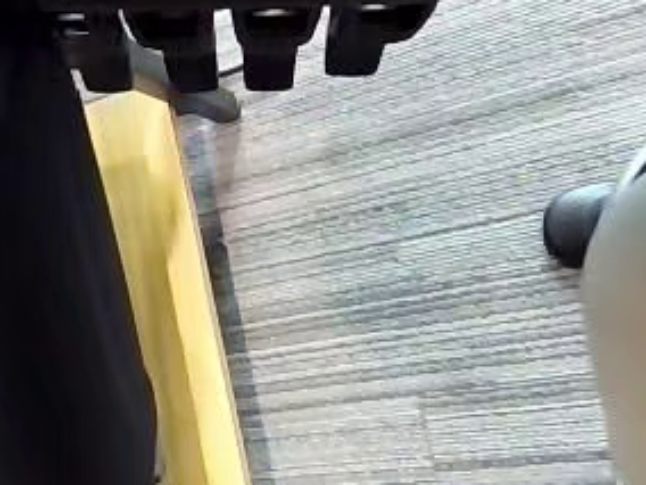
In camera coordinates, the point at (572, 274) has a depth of 56 centimetres.
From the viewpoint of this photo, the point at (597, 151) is 55 centimetres away.
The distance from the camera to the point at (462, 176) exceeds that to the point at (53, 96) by 52 centimetres.
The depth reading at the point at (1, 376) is 5 centimetres.
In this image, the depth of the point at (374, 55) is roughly 12 centimetres.
